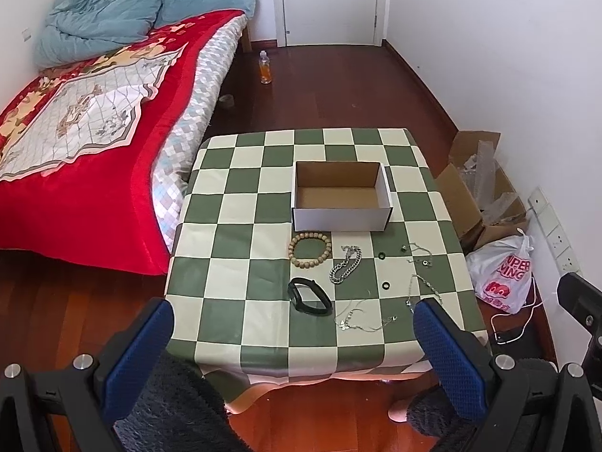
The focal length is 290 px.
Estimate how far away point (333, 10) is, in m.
2.02
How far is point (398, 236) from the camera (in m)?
0.54
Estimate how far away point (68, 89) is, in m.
1.11
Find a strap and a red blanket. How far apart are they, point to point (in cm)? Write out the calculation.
Strap: at (301, 307), depth: about 46.1 cm
Red blanket: at (84, 212), depth: about 63.6 cm
Difference in the image plane: about 58.8 cm
Depth difference = 63.6 - 46.1 = 17.5 cm
Distance = sqrt(difference in the image plane^2 + depth difference^2) = sqrt(58.8^2 + 17.5^2) = 61.3 cm
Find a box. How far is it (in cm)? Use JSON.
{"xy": [346, 197], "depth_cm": 60.5}
